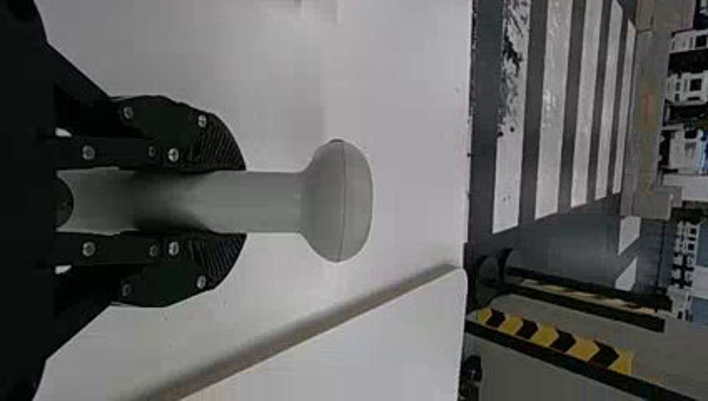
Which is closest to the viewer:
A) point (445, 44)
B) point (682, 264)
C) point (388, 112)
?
point (388, 112)

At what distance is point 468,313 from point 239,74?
2.198 m

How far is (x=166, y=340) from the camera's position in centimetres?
25.9

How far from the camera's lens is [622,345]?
6.161ft

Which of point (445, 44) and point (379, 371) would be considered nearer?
point (379, 371)

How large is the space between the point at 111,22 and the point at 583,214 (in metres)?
4.433

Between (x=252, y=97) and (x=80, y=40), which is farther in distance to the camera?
(x=252, y=97)

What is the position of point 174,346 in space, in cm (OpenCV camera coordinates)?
(-13.6, 10.9, 26.4)

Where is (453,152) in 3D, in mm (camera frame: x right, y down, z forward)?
(130, -64, 503)

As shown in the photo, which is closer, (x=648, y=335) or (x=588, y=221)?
(x=648, y=335)

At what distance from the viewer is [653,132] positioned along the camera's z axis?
5.973 metres

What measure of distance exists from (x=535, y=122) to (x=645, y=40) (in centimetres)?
426.3

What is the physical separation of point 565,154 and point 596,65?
122.6 centimetres

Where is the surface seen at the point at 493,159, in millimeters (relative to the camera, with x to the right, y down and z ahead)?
(824, -243, 2231)

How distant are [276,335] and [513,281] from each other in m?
2.543

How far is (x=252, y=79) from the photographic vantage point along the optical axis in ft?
0.941

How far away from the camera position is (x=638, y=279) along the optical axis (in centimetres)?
735.2

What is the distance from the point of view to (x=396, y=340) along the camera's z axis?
16.78 inches

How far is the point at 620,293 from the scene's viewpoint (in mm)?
2074

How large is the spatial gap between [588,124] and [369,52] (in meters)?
4.064

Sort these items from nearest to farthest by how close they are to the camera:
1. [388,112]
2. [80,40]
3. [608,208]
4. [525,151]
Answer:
[80,40], [388,112], [525,151], [608,208]

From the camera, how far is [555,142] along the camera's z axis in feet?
9.878

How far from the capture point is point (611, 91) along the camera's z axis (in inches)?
167.31
